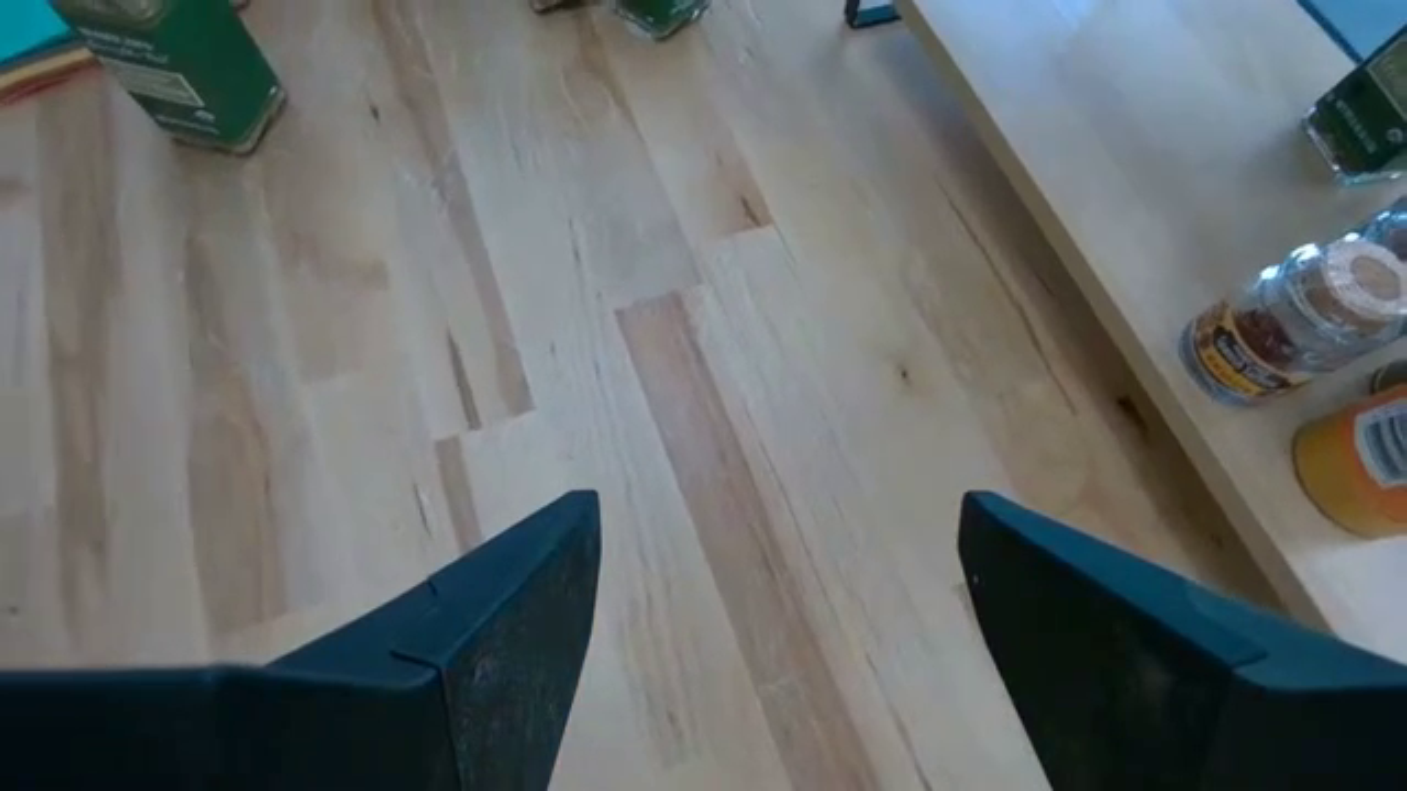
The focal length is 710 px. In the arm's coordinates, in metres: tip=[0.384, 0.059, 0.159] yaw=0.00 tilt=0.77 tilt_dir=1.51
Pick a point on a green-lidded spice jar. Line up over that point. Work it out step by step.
Green-lidded spice jar: pixel (172, 45)
Going straight down, the gripper lands at: (717, 626)
Offset right in the picture ~ -0.217 m
Offset up in the picture ~ 0.207 m
Picture right, in the arm's axes = (cos(yaw), sin(yaw)) = (cos(0.00), sin(0.00)) = (1.000, 0.000)
Picture up, in the arm's axes = (-sin(yaw), cos(yaw)) = (0.000, 1.000)
Move = offset right * picture right + offset up * picture up = -0.217 * (1.000, 0.000) + 0.207 * (0.000, 1.000) = (-0.217, 0.207) m
Goal = tip + move = (0.384, 0.059) + (-0.217, 0.207) = (0.167, 0.266) m
Distance to move = sqrt((-0.217)**2 + 0.207**2) = 0.300 m
Lined up already (within 0.02 m)? 0.300 >= 0.02, so no
